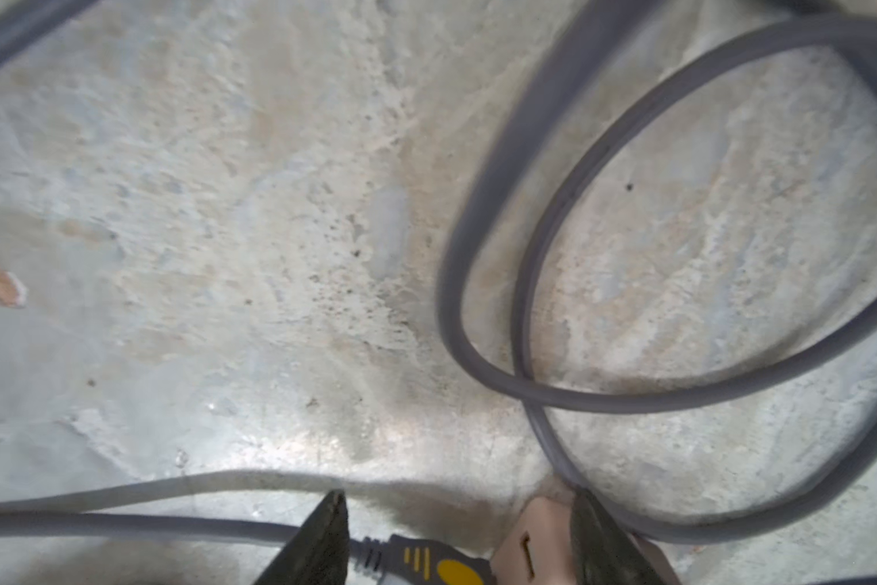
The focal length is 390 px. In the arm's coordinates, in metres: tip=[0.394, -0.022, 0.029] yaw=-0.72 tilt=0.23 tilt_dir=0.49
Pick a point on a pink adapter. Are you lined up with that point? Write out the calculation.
Pink adapter: pixel (540, 565)
Going straight down, the gripper lands at: (451, 461)
Offset right in the picture ≈ 0.021 m
Offset up in the picture ≈ -0.013 m
Picture right, in the arm's axes = (cos(yaw), sin(yaw)) = (cos(-0.72), sin(-0.72)) = (0.752, -0.659)
Picture up, in the arm's axes = (-sin(yaw), cos(yaw)) = (0.659, 0.752)
Move = offset right * picture right + offset up * picture up = 0.021 * (0.752, -0.659) + (-0.013) * (0.659, 0.752) = (0.007, -0.024) m
Target = tip + move = (0.394, -0.022) + (0.007, -0.024) = (0.401, -0.046) m
Distance to move = sqrt(0.007^2 + (-0.024)^2) = 0.025 m
Lined up (within 0.02 m)? 0.025 >= 0.02, so no
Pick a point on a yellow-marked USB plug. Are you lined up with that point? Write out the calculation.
Yellow-marked USB plug: pixel (443, 571)
Going straight down, the gripper lands at: (451, 461)
Offset right in the picture ≈ -0.003 m
Offset up in the picture ≈ -0.020 m
Picture right, in the arm's axes = (cos(yaw), sin(yaw)) = (cos(-0.72), sin(-0.72)) = (0.752, -0.659)
Picture up, in the arm's axes = (-sin(yaw), cos(yaw)) = (0.659, 0.752)
Move = offset right * picture right + offset up * picture up = -0.003 * (0.752, -0.659) + (-0.020) * (0.659, 0.752) = (-0.015, -0.013) m
Target = tip + move = (0.394, -0.022) + (-0.015, -0.013) = (0.379, -0.035) m
Distance to move = sqrt((-0.015)^2 + (-0.013)^2) = 0.01985 m
Lined up (within 0.02 m)? 0.01985 < 0.02, so yes
